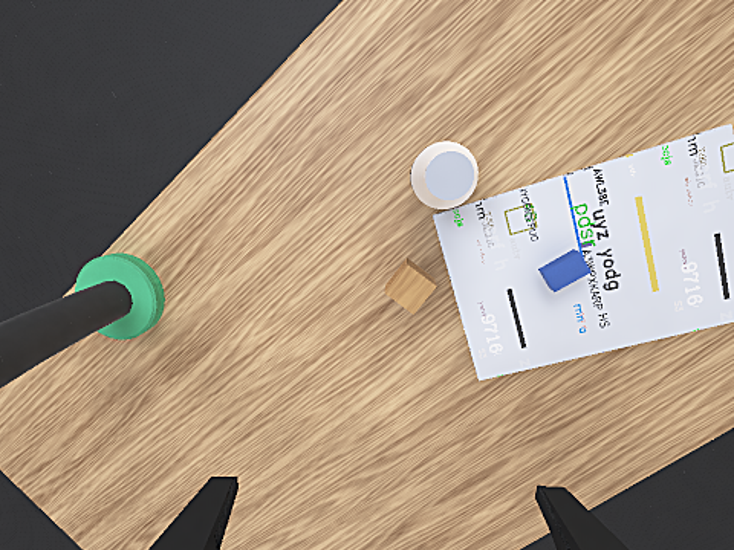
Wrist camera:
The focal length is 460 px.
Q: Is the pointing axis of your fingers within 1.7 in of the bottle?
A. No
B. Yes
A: A
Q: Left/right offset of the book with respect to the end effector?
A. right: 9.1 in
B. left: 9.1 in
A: A
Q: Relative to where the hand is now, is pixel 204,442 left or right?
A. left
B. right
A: A
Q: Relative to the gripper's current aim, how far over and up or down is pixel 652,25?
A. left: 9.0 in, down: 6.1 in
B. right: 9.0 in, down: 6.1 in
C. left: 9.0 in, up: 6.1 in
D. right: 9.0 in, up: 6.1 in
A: D
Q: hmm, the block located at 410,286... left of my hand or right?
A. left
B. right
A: B
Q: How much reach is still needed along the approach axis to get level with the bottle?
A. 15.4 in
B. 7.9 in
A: B
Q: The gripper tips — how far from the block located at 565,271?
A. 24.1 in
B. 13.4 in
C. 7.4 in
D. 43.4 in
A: B
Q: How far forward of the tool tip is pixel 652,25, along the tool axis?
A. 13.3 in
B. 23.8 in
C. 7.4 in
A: A
